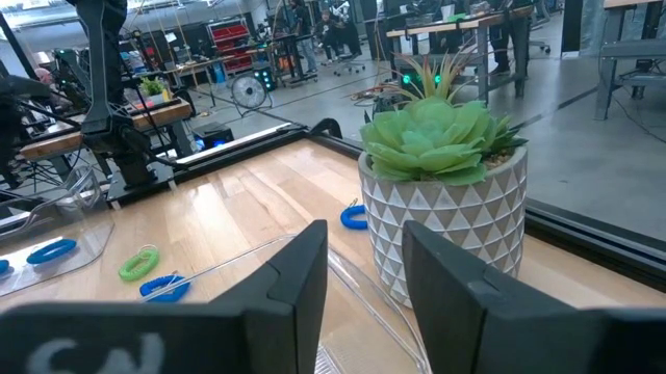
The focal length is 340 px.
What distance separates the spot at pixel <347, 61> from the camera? 457.6 cm from the camera.
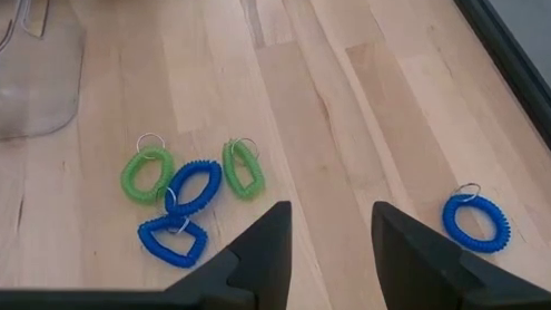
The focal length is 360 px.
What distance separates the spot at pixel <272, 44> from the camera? 40.9 cm from the camera.
